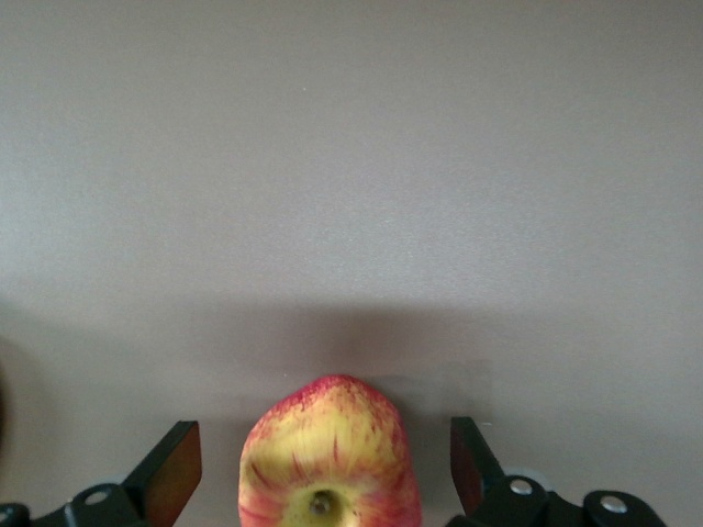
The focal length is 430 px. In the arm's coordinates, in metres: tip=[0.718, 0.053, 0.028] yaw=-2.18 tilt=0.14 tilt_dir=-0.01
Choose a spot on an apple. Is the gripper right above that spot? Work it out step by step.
Apple: pixel (325, 460)
Going straight down, the gripper lands at: (328, 429)
Gap right in the picture: about 0.002 m
Gap up in the picture: about -0.005 m
Picture right, in the arm's axes = (cos(yaw), sin(yaw)) = (cos(-2.18), sin(-2.18)) = (-0.572, -0.820)
Picture up, in the arm's axes = (-sin(yaw), cos(yaw)) = (0.820, -0.572)
Move = gap right * picture right + gap up * picture up = 0.002 * (-0.572, -0.820) + (-0.005) * (0.820, -0.572) = (-0.005, 0.001) m
Goal = tip + move = (0.718, 0.053) + (-0.005, 0.001) = (0.713, 0.054) m
Length of the move = sqrt((-0.005)^2 + 0.001^2) = 0.005 m
Lined up (within 0.02 m)? 0.005 < 0.02, so yes
